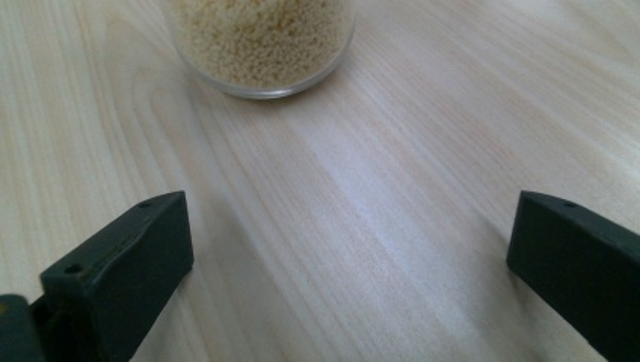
Prompt: At which pixel can you see a grain jar, and how far away, in inches?
Response: [260, 46], 5.4 in

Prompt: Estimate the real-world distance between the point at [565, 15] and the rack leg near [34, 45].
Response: not in this picture

Prompt: how far apart the point at [212, 294] and the point at [409, 294]
Response: 3.0 in

